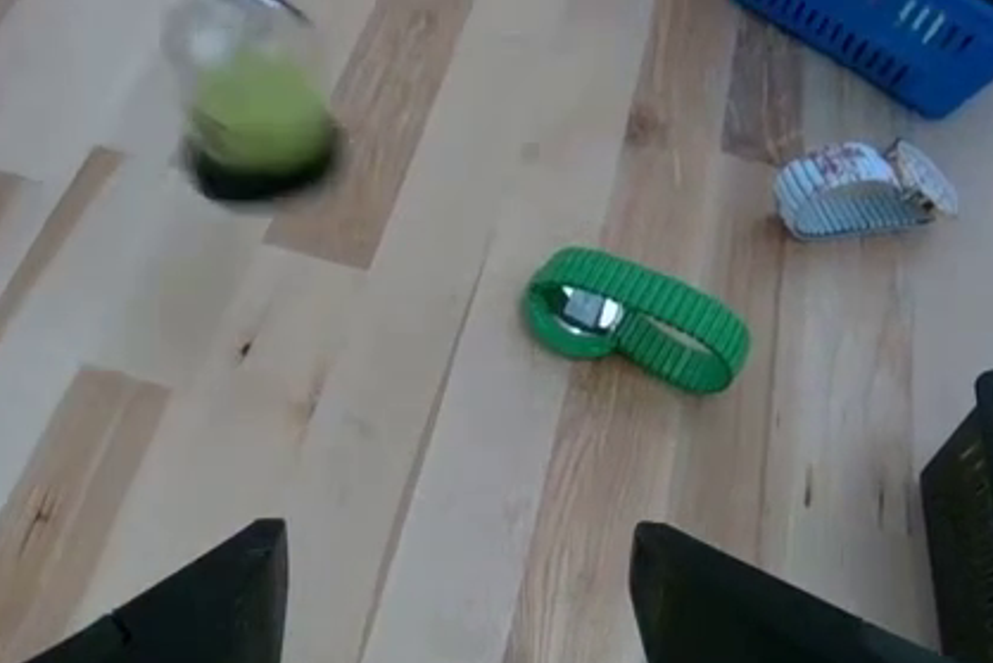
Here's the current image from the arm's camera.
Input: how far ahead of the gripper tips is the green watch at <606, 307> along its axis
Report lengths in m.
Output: ~0.196 meters
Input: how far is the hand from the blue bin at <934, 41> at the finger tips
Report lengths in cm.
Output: ~37.6 centimeters
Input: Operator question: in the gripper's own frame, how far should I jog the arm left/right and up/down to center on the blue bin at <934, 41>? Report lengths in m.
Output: 0.231 meters to the right / 0.095 meters up
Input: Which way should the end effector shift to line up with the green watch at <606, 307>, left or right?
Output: Right
